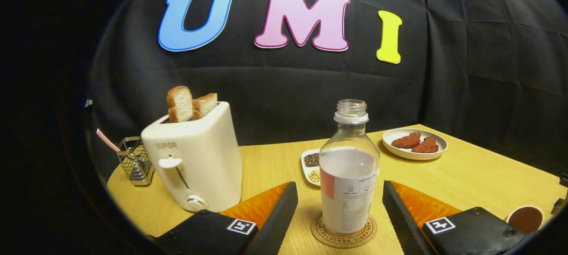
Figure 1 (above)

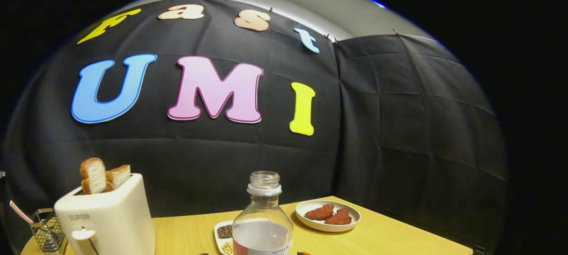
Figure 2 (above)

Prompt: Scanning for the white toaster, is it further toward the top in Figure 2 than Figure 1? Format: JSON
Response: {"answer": "no"}

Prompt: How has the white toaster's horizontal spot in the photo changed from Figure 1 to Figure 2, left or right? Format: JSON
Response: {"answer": "left"}

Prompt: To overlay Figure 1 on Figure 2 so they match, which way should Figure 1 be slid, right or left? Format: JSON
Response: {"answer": "left"}

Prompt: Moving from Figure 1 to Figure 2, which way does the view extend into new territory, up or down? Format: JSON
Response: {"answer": "up"}

